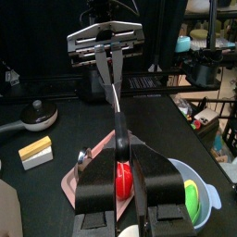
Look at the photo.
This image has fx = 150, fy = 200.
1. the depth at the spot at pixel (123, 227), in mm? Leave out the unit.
279
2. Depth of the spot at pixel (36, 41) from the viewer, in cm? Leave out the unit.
66.9
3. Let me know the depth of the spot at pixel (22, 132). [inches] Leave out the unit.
17.7
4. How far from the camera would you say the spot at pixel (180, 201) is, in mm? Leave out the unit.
72
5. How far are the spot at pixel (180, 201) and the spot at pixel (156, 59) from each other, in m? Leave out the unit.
0.758
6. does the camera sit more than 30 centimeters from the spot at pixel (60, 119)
Yes
